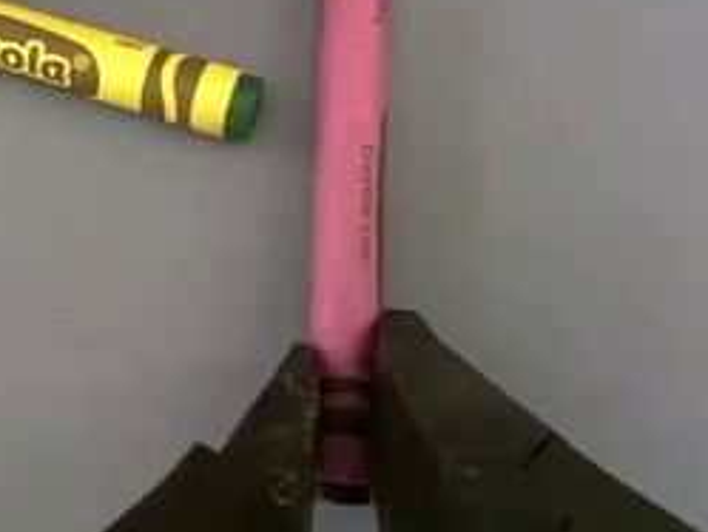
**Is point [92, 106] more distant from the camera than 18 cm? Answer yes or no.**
No

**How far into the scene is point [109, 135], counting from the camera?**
Point [109, 135] sits about 11.4 cm away.

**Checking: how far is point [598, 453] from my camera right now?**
Depth: 11.6 cm.

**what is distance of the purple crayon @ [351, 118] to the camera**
Roughly 10.7 cm.

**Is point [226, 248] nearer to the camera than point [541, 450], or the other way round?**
Looks like point [541, 450].

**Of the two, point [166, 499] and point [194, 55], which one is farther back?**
Point [194, 55] is further away.

